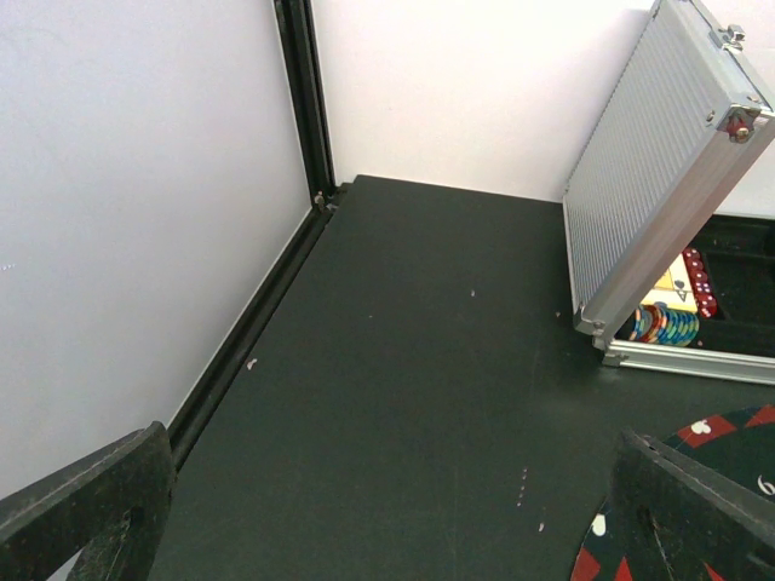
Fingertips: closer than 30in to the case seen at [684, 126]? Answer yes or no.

Yes.

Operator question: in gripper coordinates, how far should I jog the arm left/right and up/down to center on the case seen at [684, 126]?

Right by 7.2in / up by 1.5in.

